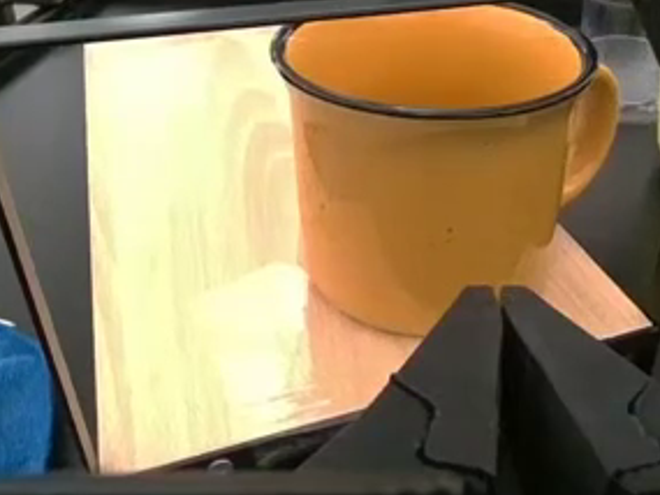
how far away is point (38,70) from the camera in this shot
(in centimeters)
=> 61.7 cm
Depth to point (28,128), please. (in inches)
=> 21.1 in
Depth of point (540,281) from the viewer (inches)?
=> 11.2 in
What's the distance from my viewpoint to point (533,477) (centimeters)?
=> 8.2 cm
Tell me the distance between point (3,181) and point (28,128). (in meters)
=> 0.389 m
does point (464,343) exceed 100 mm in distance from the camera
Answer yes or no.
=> no
